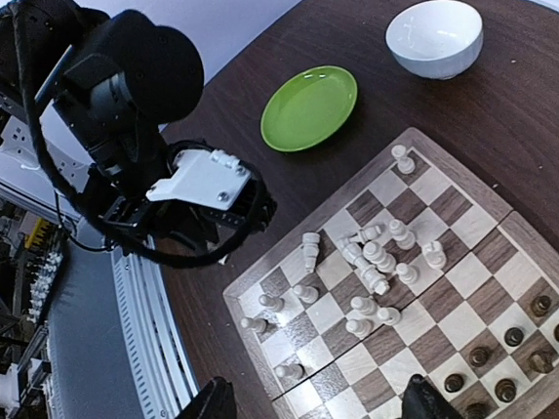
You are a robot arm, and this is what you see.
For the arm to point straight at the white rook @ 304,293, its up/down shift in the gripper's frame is 9.9cm down.
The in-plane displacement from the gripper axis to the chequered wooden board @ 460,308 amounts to 12.0cm to the right and 8.0cm down.
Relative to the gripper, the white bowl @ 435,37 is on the right.
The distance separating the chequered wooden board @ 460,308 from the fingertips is 19.5cm.
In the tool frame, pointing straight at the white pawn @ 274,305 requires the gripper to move down.
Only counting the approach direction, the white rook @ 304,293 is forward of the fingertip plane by 18.3cm.
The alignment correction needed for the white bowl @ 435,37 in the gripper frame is 15.7cm to the right and 15.0cm up.
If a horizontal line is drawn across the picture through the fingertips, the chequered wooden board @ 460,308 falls above it.
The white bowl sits 36.5cm from the camera.
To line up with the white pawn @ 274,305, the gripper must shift left.
